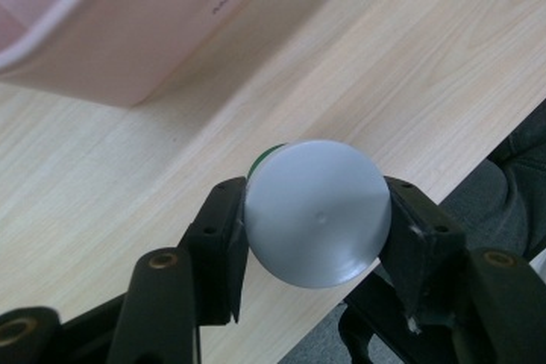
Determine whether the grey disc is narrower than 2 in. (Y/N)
Y.

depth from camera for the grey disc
The depth of the grey disc is 3 in.

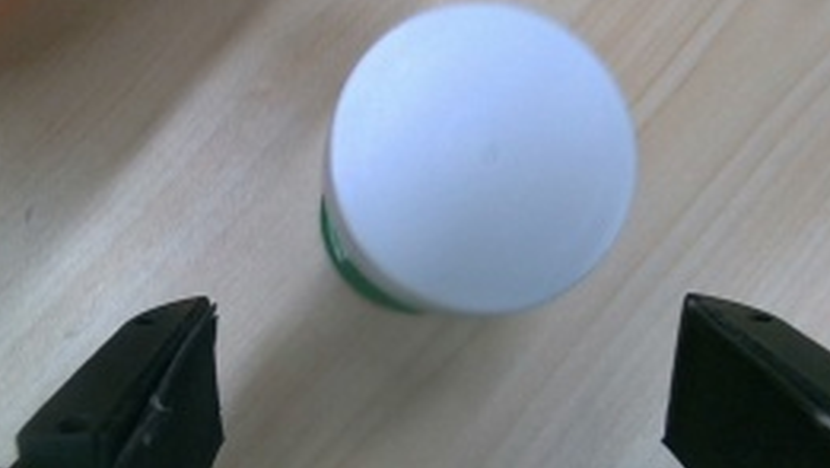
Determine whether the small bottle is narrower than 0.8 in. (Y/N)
N.

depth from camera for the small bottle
The depth of the small bottle is 3 in.

